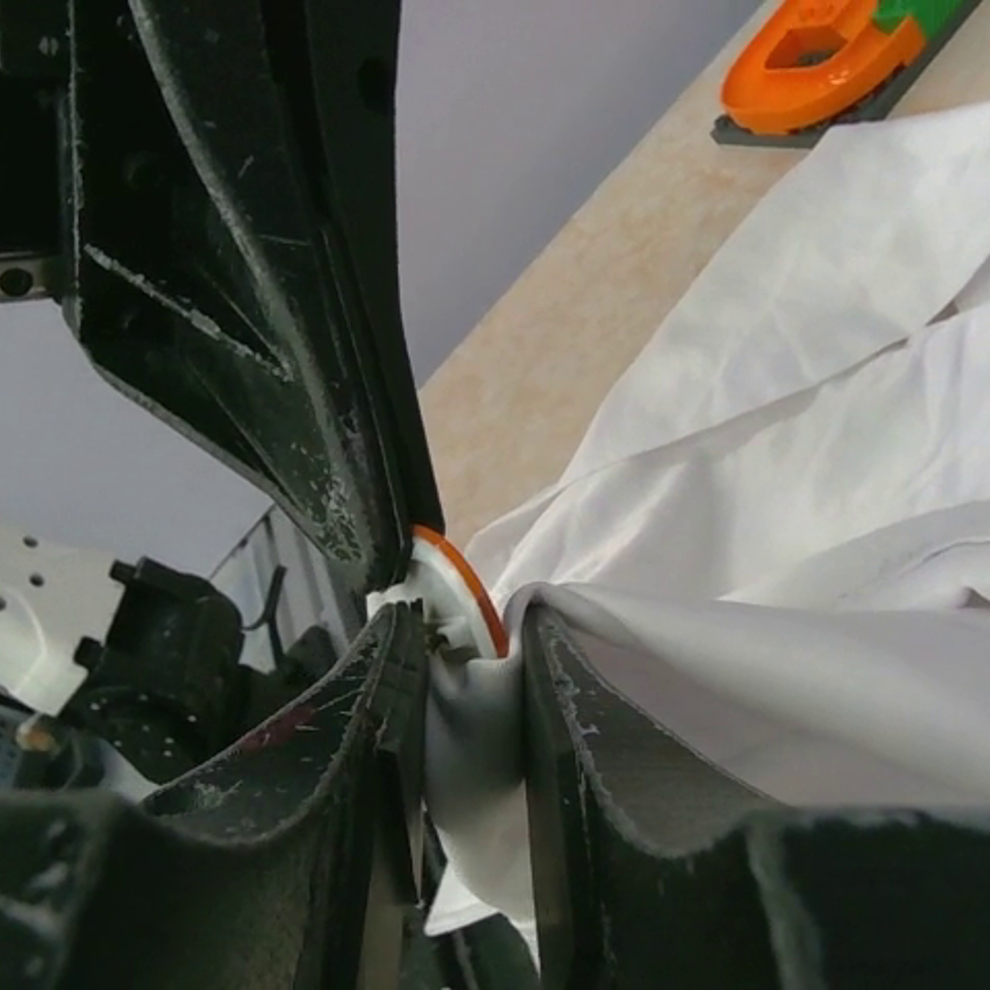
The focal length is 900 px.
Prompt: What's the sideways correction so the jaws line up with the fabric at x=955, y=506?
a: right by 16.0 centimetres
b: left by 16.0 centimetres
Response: a

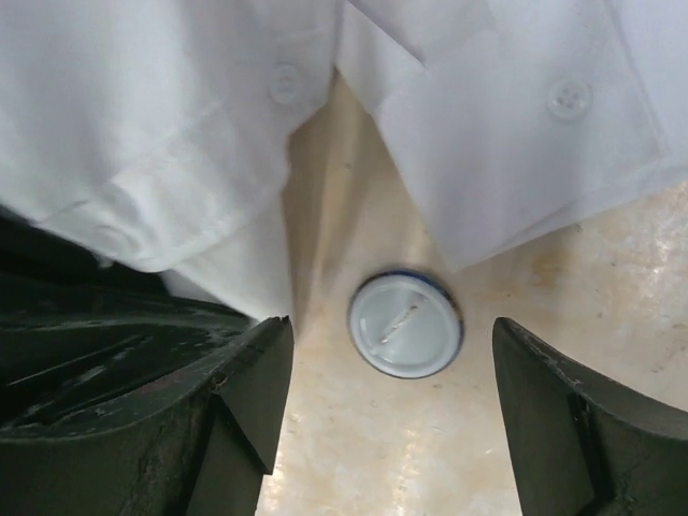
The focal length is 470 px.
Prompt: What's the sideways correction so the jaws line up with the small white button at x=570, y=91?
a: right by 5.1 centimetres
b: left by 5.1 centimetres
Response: a

